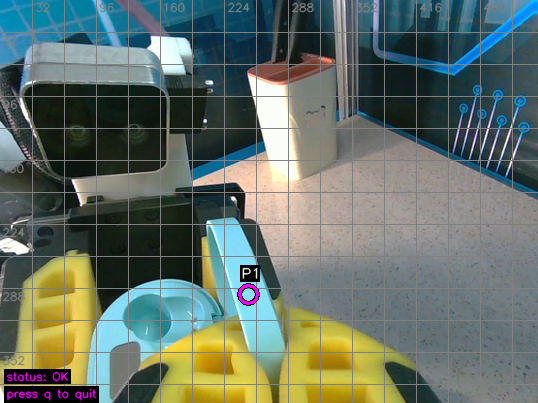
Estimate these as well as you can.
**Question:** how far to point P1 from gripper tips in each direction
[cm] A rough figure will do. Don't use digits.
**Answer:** One centimetre to the left, two centimetres up, one centimetre back.

